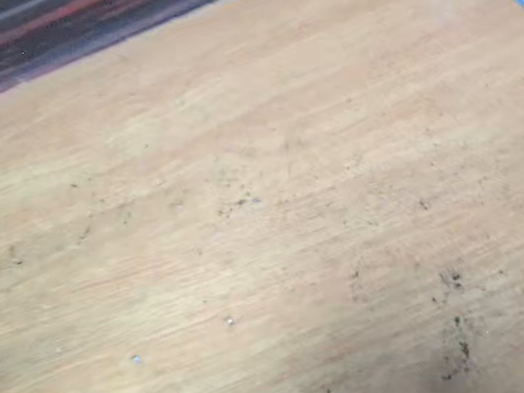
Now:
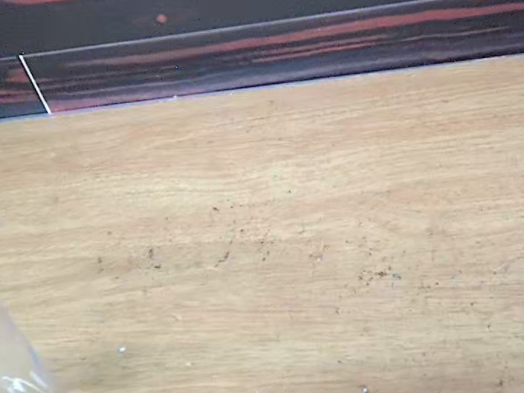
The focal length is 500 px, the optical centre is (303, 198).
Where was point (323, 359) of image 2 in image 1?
[189, 304]
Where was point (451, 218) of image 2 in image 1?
[305, 125]
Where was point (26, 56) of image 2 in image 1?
out of view
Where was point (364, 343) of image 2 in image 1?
[227, 276]
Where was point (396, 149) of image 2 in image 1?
[250, 70]
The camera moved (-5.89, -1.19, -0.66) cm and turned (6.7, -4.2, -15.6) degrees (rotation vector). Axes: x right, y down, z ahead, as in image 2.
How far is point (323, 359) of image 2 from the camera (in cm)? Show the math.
In image 1: (189, 304)
Lens distortion: small, but non-square pixels can throw off triangulation
Estimated depth ≈ 23.3 cm
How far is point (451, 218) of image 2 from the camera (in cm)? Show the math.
In image 1: (305, 125)
Lens distortion: small
Without the rotation = (305, 125) rotated by (-6.7, 4.2, 15.6) degrees = (353, 191)
Parallax in x = 353 - 451 = -98 px
Pixels from centre = 353 - 303 = 50 px
Depth = (focal length * move right - pixels from centre * move ahead) / parallax = (500 * (-5.89) - 50 * (-0.66)) / (-98) = (-2945 - (-33)) / (-98) = -2912 / (-98) = 29.7 cm
